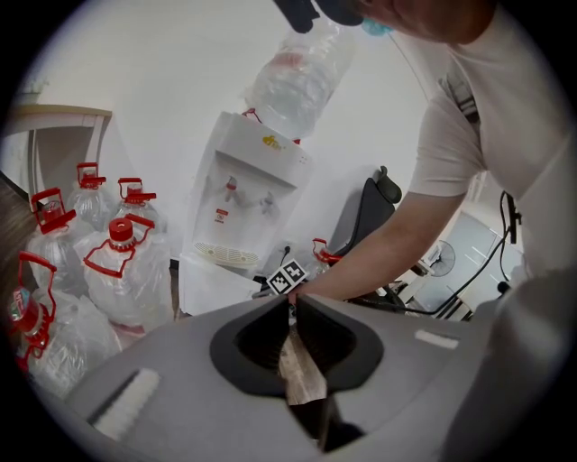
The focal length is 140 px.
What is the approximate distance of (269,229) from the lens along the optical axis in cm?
45.8

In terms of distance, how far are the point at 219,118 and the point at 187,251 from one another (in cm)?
39.0

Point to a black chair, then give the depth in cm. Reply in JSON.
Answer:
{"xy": [366, 212], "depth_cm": 76.5}

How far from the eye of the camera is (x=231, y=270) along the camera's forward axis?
1.551 ft

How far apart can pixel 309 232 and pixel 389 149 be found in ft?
2.772

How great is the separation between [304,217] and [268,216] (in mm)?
406

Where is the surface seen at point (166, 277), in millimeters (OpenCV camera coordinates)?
(-404, 154, 340)

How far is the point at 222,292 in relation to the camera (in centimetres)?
50.3

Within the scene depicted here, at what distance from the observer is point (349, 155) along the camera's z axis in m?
0.702

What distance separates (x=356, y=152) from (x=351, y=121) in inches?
7.15

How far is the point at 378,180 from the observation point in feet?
2.442

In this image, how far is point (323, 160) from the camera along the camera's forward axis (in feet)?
2.203

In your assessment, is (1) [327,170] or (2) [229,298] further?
(1) [327,170]

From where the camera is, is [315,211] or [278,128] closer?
[278,128]

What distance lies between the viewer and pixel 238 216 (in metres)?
0.405

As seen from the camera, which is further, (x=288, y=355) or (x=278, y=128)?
(x=288, y=355)

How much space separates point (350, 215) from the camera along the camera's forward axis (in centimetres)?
92.1

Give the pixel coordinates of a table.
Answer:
[54,118]

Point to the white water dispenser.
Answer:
[256,195]

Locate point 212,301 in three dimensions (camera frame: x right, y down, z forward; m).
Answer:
(-0.345, 0.317, 0.515)
